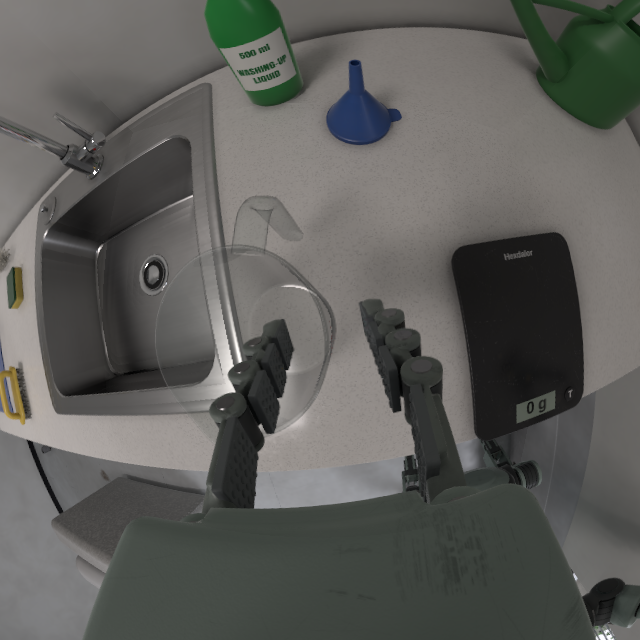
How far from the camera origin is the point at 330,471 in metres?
1.24

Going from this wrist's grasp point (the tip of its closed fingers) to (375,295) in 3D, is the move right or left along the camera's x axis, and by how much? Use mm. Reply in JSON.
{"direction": "right", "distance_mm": 55}

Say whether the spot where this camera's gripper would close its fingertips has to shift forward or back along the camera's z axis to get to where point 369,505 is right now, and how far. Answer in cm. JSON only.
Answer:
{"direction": "back", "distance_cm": 10.7}

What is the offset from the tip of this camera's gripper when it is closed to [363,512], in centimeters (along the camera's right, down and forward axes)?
(0.5, 2.2, -10.9)

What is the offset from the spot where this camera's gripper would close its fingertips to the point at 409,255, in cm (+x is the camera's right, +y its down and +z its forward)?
(9.2, -8.0, 12.9)

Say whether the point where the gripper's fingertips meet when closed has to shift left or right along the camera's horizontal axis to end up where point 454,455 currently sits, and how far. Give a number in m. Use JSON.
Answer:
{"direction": "right", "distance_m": 0.032}

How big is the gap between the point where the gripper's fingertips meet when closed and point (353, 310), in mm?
146

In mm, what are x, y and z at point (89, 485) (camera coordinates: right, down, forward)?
(-2136, 1534, 1600)

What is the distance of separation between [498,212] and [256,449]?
333 mm

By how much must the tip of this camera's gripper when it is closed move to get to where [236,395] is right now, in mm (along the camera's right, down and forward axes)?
(-35, 17, -49)

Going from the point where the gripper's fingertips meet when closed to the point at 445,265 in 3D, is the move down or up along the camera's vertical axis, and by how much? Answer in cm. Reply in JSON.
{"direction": "up", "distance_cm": 7.0}

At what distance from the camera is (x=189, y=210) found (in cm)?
50.1

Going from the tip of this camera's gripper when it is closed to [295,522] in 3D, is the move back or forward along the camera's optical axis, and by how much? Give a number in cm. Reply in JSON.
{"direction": "back", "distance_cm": 10.8}

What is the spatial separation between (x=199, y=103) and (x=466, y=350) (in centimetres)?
50.9

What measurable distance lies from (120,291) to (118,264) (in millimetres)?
68

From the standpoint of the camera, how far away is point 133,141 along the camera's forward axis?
33.1 cm

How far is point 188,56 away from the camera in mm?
263

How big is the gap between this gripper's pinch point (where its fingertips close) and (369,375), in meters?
0.16

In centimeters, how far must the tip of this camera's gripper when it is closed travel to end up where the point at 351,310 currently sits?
14.6

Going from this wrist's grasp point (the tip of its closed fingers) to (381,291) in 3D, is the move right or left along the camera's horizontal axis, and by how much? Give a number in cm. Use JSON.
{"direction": "right", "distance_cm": 6.1}
